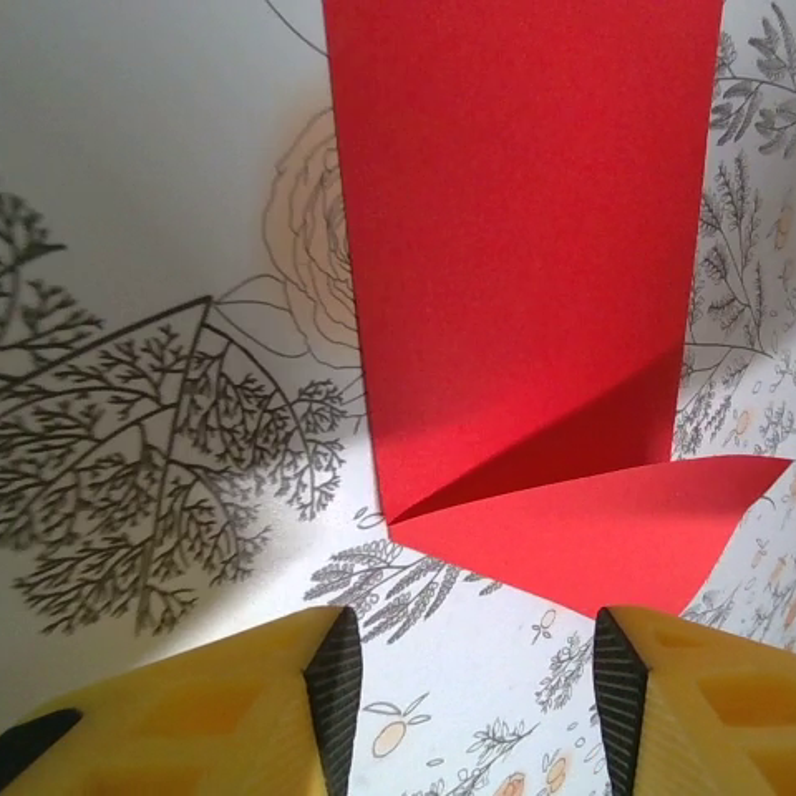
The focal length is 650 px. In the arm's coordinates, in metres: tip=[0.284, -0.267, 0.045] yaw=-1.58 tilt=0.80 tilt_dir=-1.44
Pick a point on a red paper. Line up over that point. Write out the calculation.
Red paper: at (523, 136)
Going straight down, the gripper lands at: (353, 554)
Offset right in the image ≈ 0.041 m
Offset up in the image ≈ 0.069 m
Image right, in the arm's axes = (cos(yaw), sin(yaw)) = (cos(-1.58), sin(-1.58)) = (-0.009, -1.000)
Image up, in the arm's axes = (-sin(yaw), cos(yaw)) = (1.000, -0.009)
Move = offset right × image right + offset up × image up = 0.041 × (-0.009, -1.000) + 0.069 × (1.000, -0.009) = (0.069, -0.042) m
Goal = tip + move = (0.284, -0.267) + (0.069, -0.042) = (0.353, -0.309) m
Length of the move = √(0.069² + (-0.042)²) = 0.081 m
Lined up to begin with (within 0.02 m)? 0.081 ≥ 0.02, so no
